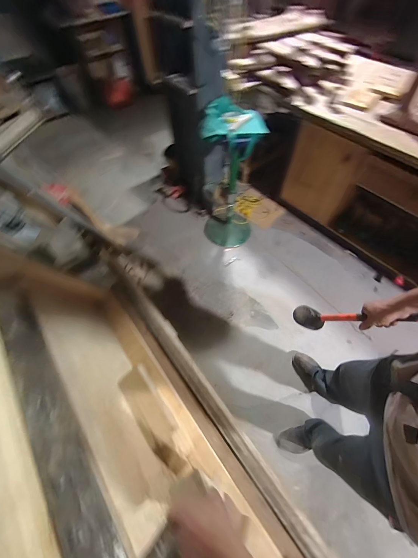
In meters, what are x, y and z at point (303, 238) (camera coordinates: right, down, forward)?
(0.818, -0.344, 1.885)

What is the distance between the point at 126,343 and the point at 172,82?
1595 mm

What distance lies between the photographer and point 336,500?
0.983 metres

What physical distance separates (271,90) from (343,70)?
65.5cm

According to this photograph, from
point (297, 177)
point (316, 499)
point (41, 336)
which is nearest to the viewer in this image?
point (41, 336)

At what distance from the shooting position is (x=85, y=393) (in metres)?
0.656

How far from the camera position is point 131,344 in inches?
40.27

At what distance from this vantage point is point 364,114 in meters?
1.299

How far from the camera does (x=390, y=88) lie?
1434mm

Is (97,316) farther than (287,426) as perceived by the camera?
No

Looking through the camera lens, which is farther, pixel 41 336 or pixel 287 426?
pixel 287 426

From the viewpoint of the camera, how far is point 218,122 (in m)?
1.293

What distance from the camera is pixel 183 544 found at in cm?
38.2

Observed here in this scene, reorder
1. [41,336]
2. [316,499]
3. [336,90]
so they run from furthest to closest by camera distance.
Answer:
1. [336,90]
2. [316,499]
3. [41,336]

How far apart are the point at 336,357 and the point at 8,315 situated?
61.93 inches

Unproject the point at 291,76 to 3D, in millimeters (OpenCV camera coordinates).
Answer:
(533, -1302, 1429)

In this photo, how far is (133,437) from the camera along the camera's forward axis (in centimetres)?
65.7

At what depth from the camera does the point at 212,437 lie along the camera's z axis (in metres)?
0.797

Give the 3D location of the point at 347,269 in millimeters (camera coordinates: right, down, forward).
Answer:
(1097, -68, 1717)

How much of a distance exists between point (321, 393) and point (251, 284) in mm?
785

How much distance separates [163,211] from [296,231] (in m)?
1.201

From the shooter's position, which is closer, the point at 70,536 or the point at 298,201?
the point at 70,536

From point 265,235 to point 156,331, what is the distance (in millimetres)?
1322
